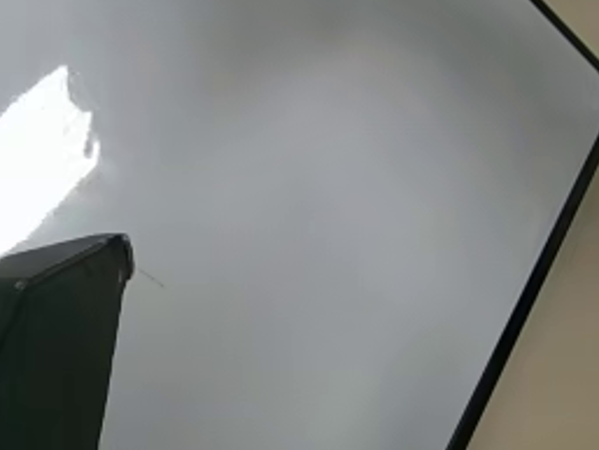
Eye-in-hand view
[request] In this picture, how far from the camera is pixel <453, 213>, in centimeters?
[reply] 24.2
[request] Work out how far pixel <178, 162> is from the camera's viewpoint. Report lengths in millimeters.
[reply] 205
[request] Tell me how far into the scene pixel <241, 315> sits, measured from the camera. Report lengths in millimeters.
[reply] 200
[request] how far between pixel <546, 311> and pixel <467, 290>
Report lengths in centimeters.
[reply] 3.2
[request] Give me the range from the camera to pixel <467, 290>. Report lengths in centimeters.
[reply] 23.5
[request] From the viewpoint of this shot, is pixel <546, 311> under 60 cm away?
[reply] yes
